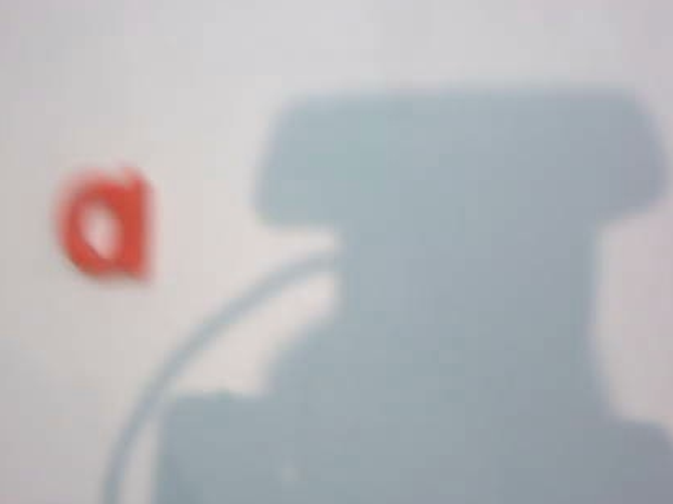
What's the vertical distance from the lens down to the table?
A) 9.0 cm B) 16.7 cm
B
